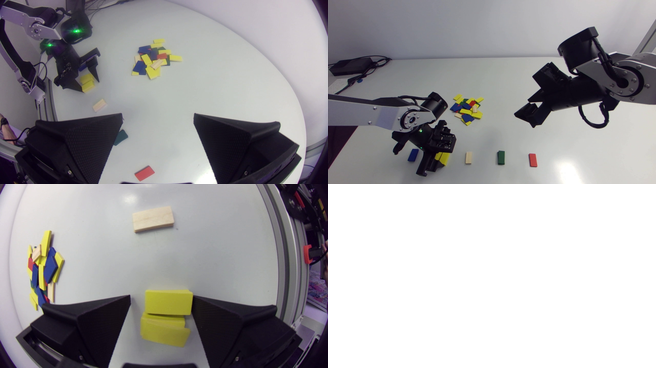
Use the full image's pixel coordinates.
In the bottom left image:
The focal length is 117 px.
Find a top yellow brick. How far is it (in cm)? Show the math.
Location: (168, 303)
Edge pixels: (144, 302), (192, 302)
Size in the image = 192 - 144 = 48 px
Physical size ~ 4.2 cm
Depth = focal length * physical size / size in the image = 117 * 4.2 / 48 = 10.2 cm
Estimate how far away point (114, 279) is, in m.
0.118
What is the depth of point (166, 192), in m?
0.111
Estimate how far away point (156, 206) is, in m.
0.112
